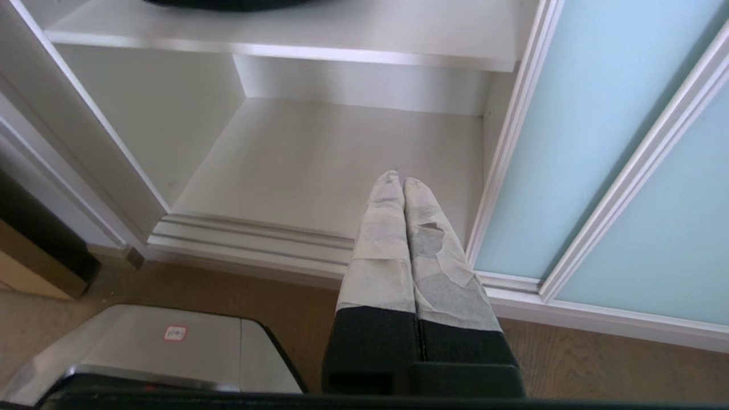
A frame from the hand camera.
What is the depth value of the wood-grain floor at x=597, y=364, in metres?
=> 0.751m
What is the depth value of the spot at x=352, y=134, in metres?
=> 1.096m
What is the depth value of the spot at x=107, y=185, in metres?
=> 0.769m
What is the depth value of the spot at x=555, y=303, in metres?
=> 0.728m
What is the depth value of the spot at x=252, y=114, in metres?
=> 1.160m
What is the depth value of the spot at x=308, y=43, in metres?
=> 0.535m
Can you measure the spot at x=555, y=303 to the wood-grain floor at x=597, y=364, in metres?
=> 0.168m
